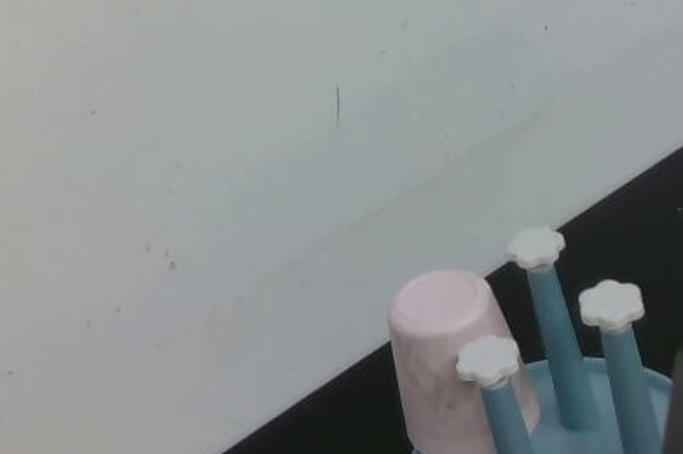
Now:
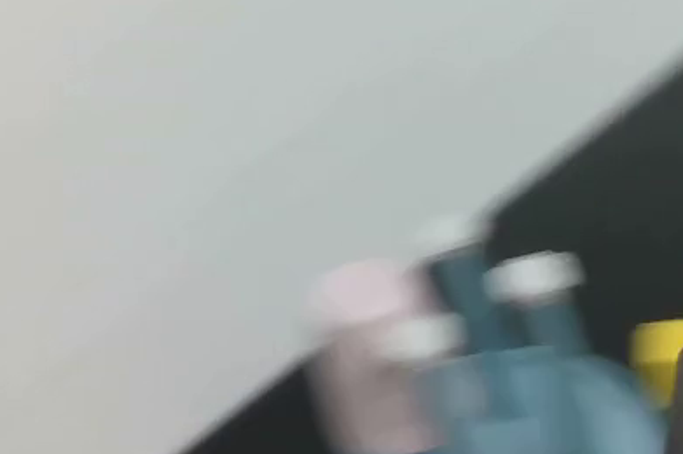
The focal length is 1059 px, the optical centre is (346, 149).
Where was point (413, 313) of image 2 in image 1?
[477, 333]
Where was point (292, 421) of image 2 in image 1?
[363, 412]
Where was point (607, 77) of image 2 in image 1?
out of view
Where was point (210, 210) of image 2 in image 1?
[293, 205]
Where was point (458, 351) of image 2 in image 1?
[518, 377]
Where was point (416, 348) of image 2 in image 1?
[477, 371]
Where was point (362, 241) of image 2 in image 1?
[443, 238]
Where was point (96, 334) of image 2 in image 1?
[180, 319]
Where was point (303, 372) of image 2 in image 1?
[377, 363]
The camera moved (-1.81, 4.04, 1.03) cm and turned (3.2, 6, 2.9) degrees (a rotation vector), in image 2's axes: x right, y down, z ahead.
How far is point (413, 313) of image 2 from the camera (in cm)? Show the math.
In image 1: (477, 333)
Lens distortion: small
Corrected for the turn = (477, 333) rotated by (-3.2, -6, -2.9) degrees = (377, 389)
Shift in y = 389 − 313 = 76 px
Pixels from centre = 389 − 149 = 240 px
Depth = (focal length × move down − pixels from centre × move ahead) / shift = (1059 × 4.04 − 240 × 1.03) / 76 = (4278.36 − 247.2) / 76 = 4031.16 / 76 = 53.0 cm
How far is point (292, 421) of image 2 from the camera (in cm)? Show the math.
In image 1: (363, 412)
Lens distortion: small
Corrected for the turn = (363, 412) rotated by (-3.2, -6, -2.9) degrees = (266, 478)
Shift in y = 478 − 421 = 57 px
Pixels from centre = 478 − 149 = 329 px
Depth = (focal length × move down − pixels from centre × move ahead) / shift = (1059 × 4.04 − 329 × 1.03) / 57 = (4278.36 − 338.87) / 57 = 3939.49 / 57 = 69.1 cm
